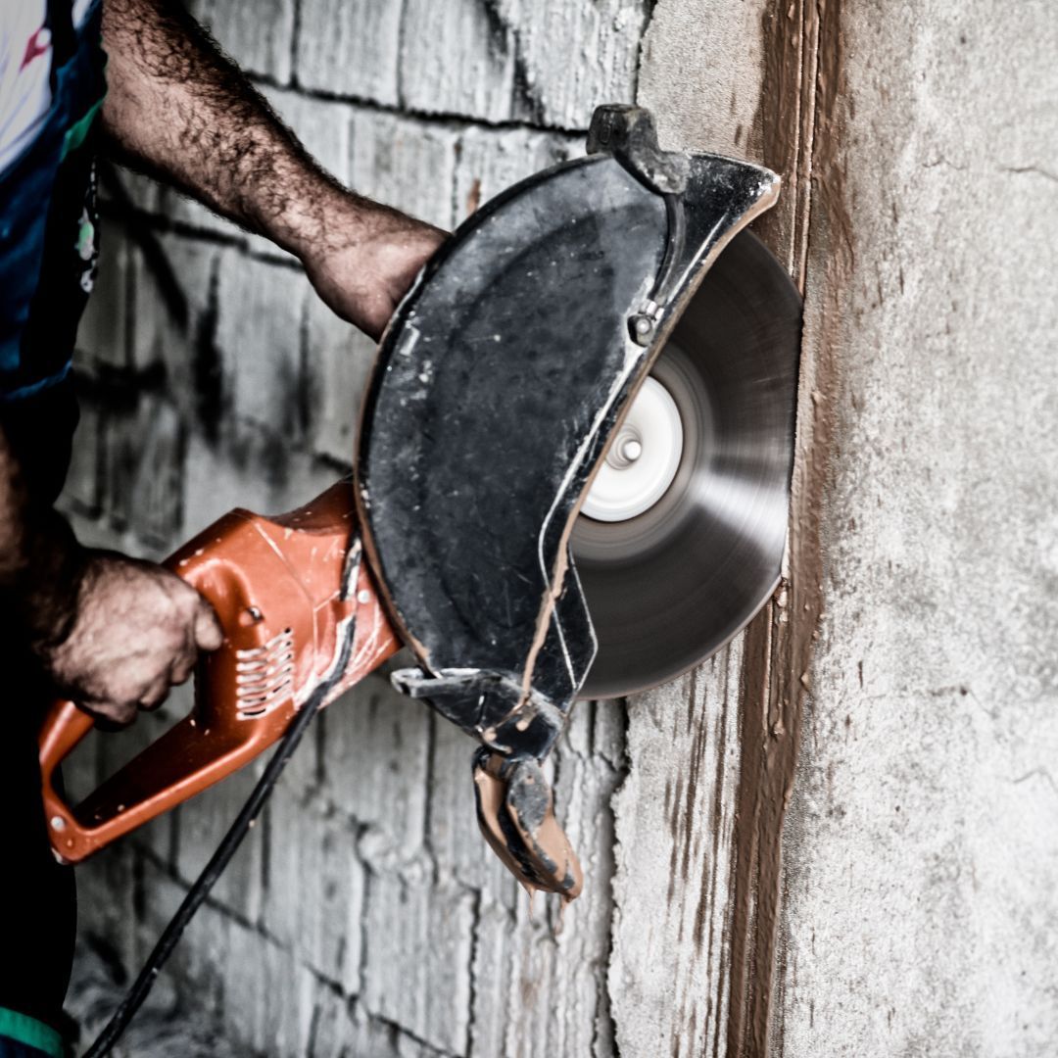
Q: will need to grip the orange plastic housing near (242, 672), how wide is it
I need it in centimeters. Answer in JSON.
A: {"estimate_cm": 13}
Q: Depth to the blade hub, please. I need it in centimeters. Answer in JSON.
A: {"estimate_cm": 143}
Q: Measure longest side of the orange power saw. I need it in centimeters. Answer in JSON.
A: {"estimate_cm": 64}
